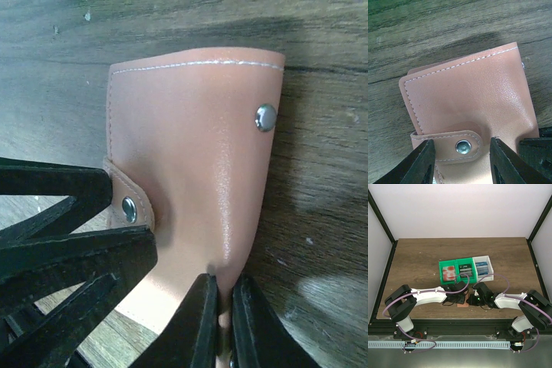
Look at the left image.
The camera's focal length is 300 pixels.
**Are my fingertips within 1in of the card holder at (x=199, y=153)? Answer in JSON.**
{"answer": false}

